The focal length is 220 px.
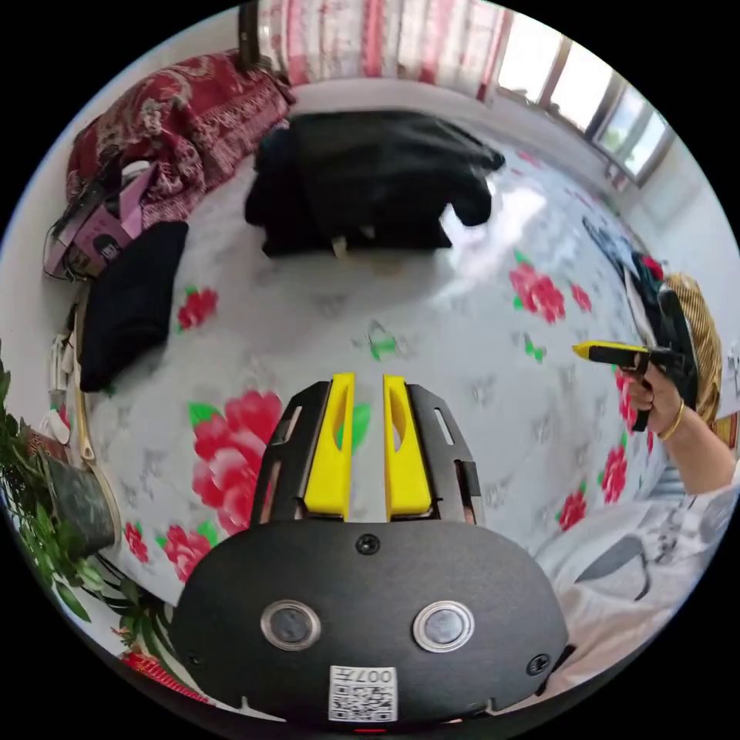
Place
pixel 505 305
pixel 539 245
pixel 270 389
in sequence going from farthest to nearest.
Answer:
pixel 539 245 → pixel 505 305 → pixel 270 389

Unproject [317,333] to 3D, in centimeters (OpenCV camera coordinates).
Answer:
(-6.9, -5.5, 26.7)

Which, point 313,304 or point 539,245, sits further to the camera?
point 539,245

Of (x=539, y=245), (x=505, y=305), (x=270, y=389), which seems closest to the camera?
(x=270, y=389)

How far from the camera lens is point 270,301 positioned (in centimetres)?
27.5

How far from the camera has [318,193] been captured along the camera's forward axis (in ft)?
0.66

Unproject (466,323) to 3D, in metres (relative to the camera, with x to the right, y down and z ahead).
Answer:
(0.134, -0.076, 0.286)

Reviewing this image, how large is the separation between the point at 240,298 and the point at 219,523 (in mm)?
312

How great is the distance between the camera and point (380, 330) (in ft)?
0.90

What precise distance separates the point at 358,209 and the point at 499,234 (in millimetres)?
327

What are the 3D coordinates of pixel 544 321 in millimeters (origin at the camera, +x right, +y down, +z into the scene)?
(302, -97, 302)

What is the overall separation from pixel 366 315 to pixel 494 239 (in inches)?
13.06

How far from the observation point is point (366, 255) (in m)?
0.30

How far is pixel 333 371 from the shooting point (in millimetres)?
254

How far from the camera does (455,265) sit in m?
0.32

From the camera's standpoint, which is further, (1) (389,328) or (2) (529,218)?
(2) (529,218)

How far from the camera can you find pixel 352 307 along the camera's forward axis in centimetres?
27.9

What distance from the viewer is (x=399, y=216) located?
0.823 ft

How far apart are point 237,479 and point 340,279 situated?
29.8 centimetres

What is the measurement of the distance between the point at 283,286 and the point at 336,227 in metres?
0.11

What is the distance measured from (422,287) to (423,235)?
3.27 inches

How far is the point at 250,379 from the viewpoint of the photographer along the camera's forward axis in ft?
0.80

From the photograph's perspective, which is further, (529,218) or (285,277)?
(529,218)
